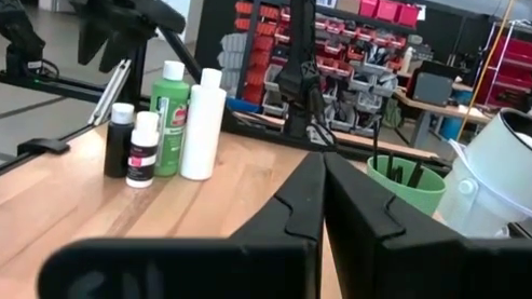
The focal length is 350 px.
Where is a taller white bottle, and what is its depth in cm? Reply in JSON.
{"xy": [206, 98], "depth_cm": 48.6}
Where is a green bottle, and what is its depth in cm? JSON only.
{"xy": [171, 89], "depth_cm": 47.3}
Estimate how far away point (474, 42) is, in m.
4.42
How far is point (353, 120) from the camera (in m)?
2.32
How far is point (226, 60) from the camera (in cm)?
272.5
